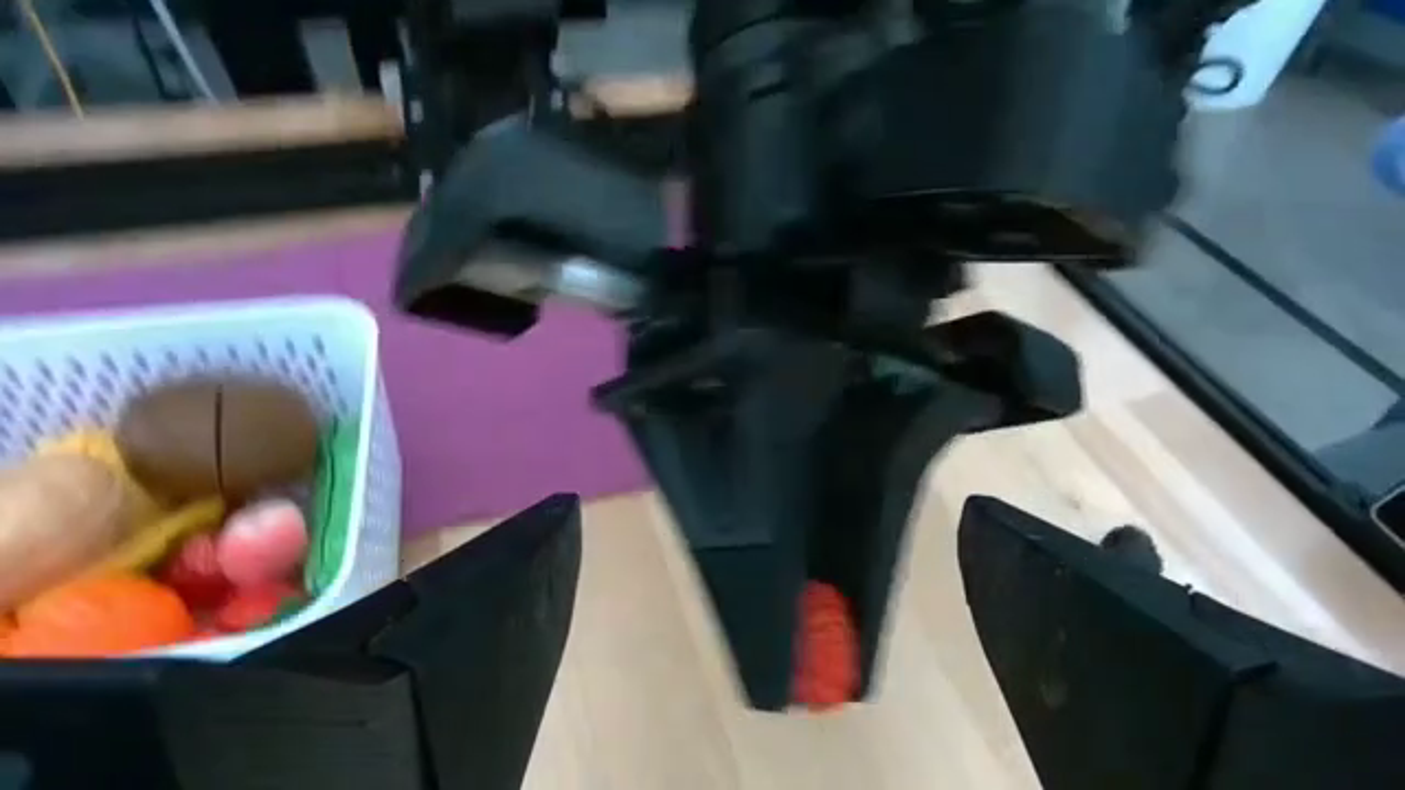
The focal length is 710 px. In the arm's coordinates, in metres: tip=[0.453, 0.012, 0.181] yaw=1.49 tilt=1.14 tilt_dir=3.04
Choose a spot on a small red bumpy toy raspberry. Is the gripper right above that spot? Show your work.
Small red bumpy toy raspberry: pixel (826, 655)
Going straight down, the gripper lands at: (749, 659)
Offset right in the image ≈ 0.018 m
Offset up in the image ≈ 0.006 m
Image right, in the arm's axes = (cos(yaw), sin(yaw)) = (cos(1.49), sin(1.49)) = (0.081, 0.997)
Image up, in the arm's axes = (-sin(yaw), cos(yaw)) = (-0.997, 0.081)
Move = offset right × image right + offset up × image up = 0.018 × (0.081, 0.997) + 0.006 × (-0.997, 0.081) = (-0.005, 0.018) m
Target = tip + move = (0.453, 0.012) + (-0.005, 0.018) = (0.448, 0.030) m
Distance to move = √((-0.005)² + 0.018²) = 0.019 m
Lined up (within 0.02 m)? 0.019 < 0.02, so yes
